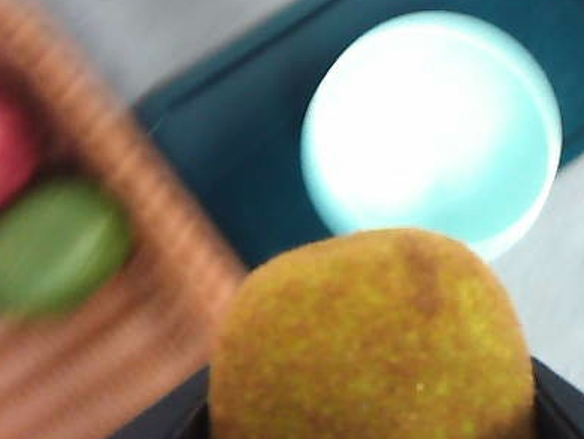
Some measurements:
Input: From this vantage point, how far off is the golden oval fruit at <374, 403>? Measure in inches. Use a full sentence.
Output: The distance from the camera to the golden oval fruit at <374, 403> is 3.6 inches.
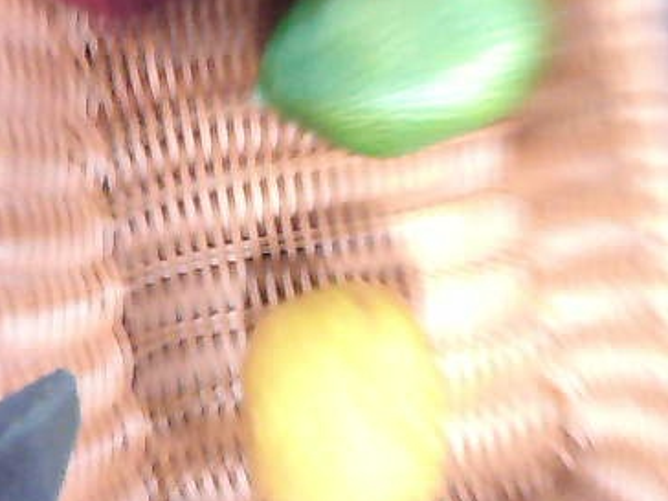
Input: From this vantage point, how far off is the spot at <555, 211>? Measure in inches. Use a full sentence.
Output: The distance from the camera to the spot at <555, 211> is 9.9 inches.
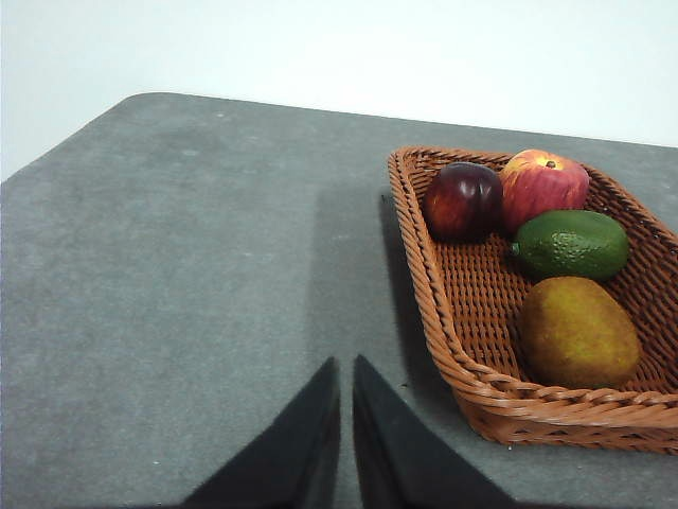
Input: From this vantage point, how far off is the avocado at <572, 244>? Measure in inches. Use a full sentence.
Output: The distance from the camera to the avocado at <572, 244> is 13.3 inches.
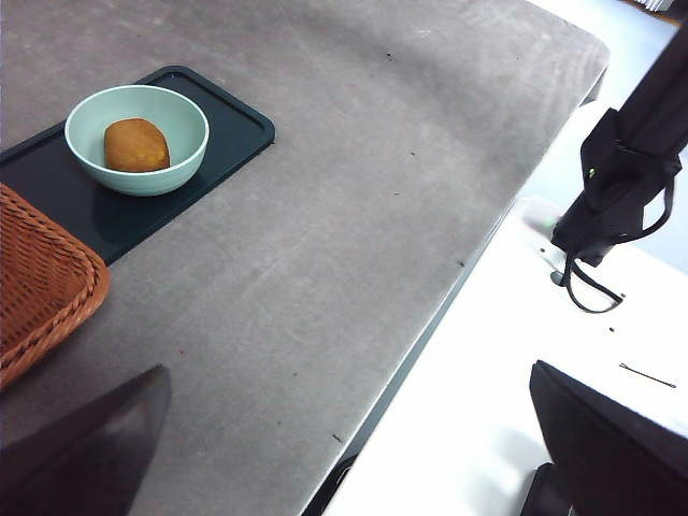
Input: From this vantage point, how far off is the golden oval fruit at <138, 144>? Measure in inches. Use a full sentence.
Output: The distance from the camera to the golden oval fruit at <138, 144> is 17.6 inches.
